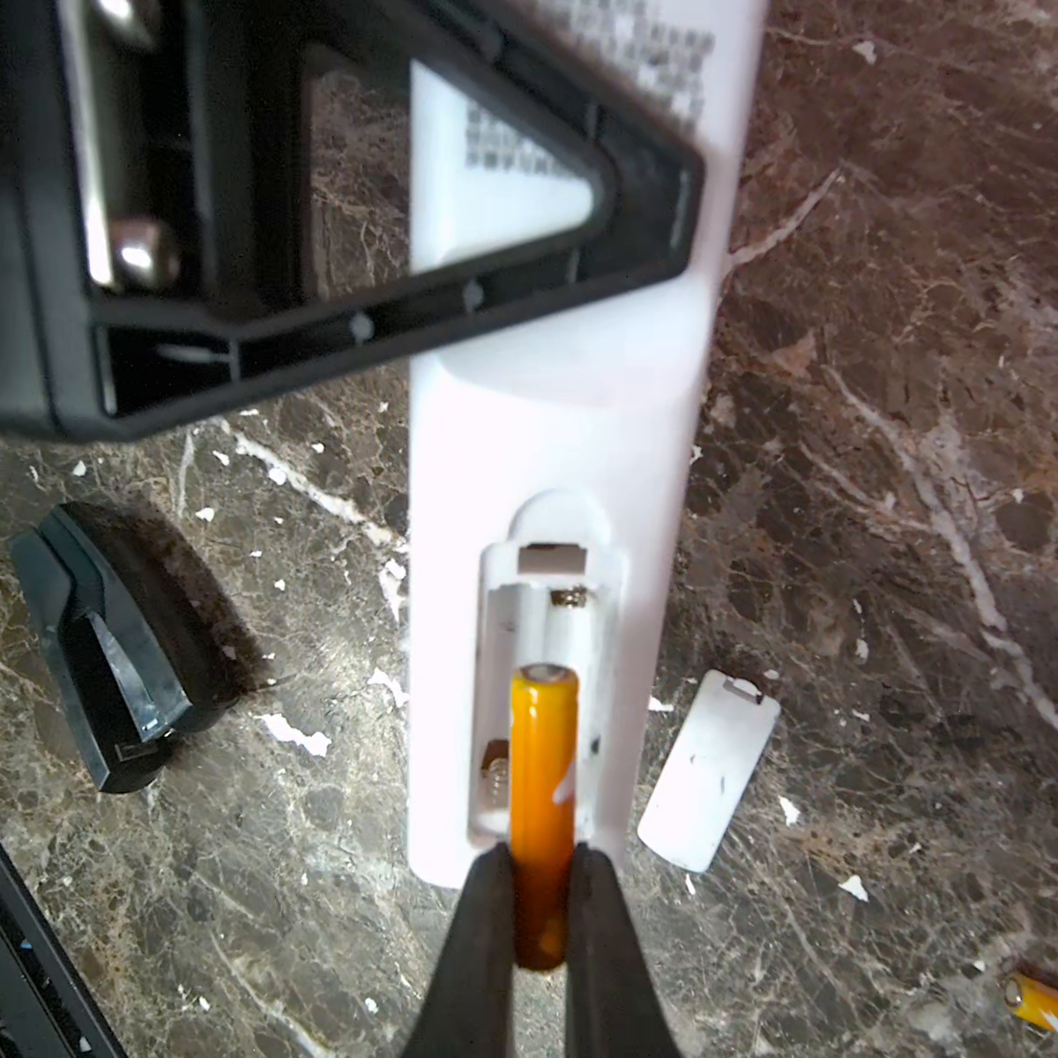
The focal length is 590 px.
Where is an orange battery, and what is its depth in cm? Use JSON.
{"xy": [543, 685], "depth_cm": 8.5}
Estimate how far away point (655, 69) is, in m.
0.080
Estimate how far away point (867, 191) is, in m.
0.202
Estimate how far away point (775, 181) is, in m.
0.209
